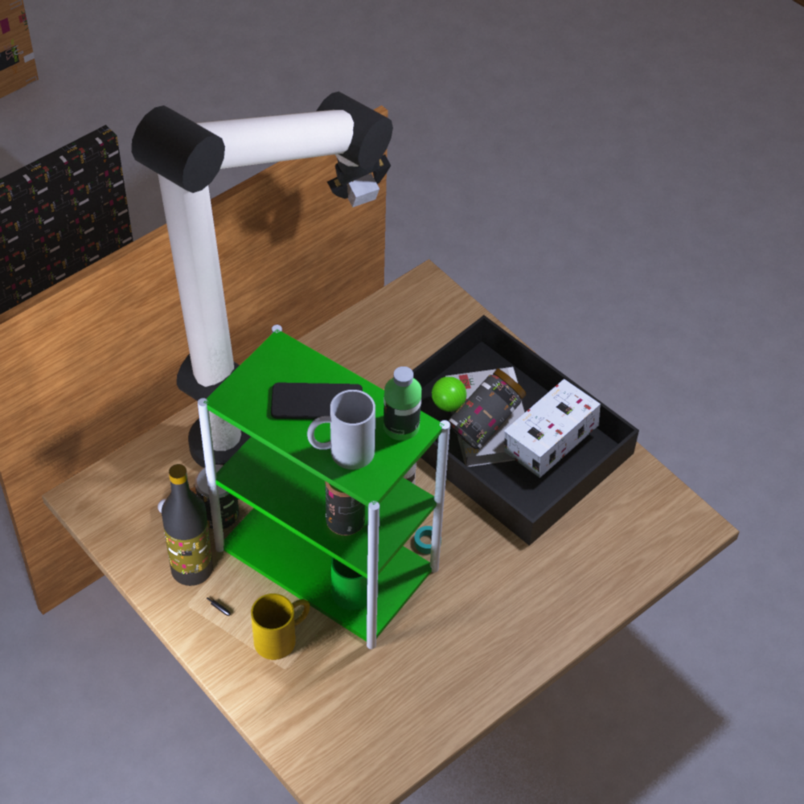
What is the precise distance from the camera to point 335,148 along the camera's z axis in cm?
271.6

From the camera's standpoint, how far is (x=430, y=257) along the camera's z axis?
4282mm

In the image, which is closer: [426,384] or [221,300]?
[221,300]

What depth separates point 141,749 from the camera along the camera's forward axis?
133.90 inches

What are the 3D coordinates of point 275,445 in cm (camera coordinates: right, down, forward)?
(-20.0, 6.8, 257.2)

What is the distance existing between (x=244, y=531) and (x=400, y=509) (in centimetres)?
36.3

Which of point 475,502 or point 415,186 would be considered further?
point 415,186

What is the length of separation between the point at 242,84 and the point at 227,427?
6.360ft

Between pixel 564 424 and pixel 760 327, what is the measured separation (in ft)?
4.316

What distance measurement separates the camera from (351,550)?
2703mm

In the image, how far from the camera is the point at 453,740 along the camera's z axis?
2739mm

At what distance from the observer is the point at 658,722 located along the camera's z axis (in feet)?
11.379

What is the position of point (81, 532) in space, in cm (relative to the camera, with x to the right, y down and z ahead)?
(-58.7, 23.9, 297.7)

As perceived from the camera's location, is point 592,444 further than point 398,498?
Yes

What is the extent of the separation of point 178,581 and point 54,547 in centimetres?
63.9

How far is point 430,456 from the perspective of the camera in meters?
3.066

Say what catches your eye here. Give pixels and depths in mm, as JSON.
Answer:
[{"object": "box", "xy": [551, 428], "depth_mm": 3017}, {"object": "phone", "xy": [305, 399], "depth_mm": 2620}]

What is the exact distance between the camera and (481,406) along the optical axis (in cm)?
301.1
